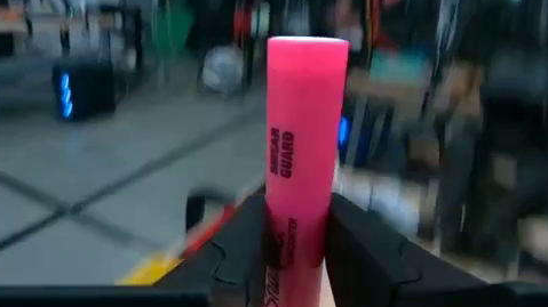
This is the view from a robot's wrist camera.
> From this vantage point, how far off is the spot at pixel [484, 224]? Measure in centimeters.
59 cm
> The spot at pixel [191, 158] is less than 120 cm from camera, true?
no
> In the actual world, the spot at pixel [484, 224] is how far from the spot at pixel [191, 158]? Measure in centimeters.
238 cm
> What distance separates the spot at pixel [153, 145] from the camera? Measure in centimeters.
292 cm
